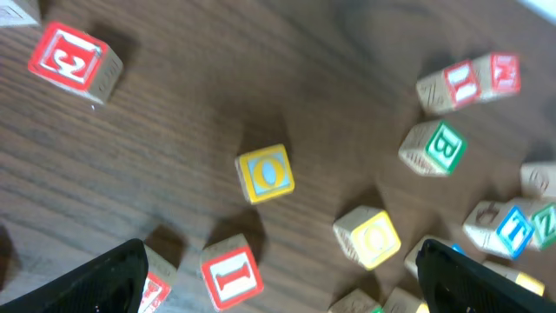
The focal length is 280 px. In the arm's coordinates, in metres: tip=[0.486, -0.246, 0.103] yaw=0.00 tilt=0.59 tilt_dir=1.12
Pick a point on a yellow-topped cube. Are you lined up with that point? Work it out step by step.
Yellow-topped cube: pixel (263, 168)
Where the gripper would land: (235, 214)
Offset right in the picture: about 0.012 m
Offset up in the picture: about 0.032 m
Picture right, in the arm's axes = (cos(yaw), sin(yaw)) = (cos(0.00), sin(0.00)) = (1.000, 0.000)
Picture up, in the arm's axes = (-sin(yaw), cos(yaw)) = (0.000, 1.000)
Move = offset right * picture right + offset up * picture up = 0.012 * (1.000, 0.000) + 0.032 * (0.000, 1.000) = (0.012, 0.032) m
Target = tip + move = (0.486, -0.246) + (0.012, 0.032) = (0.498, -0.214) m
Distance to move = sqrt(0.012^2 + 0.032^2) = 0.034 m
Lined up (within 0.02 m)? 0.034 >= 0.02, so no
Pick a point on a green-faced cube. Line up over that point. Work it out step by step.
Green-faced cube: pixel (433, 147)
Where the gripper would land: (235, 214)
Offset right in the picture: about 0.138 m
Offset up in the picture: about 0.049 m
Picture right, in the arm's axes = (cos(yaw), sin(yaw)) = (cos(0.00), sin(0.00)) = (1.000, 0.000)
Picture up, in the arm's axes = (-sin(yaw), cos(yaw)) = (0.000, 1.000)
Move = offset right * picture right + offset up * picture up = 0.138 * (1.000, 0.000) + 0.049 * (0.000, 1.000) = (0.138, 0.049) m
Target = tip + move = (0.486, -0.246) + (0.138, 0.049) = (0.624, -0.197) m
Distance to move = sqrt(0.138^2 + 0.049^2) = 0.146 m
Lined up already (within 0.02 m)? 0.146 >= 0.02, so no
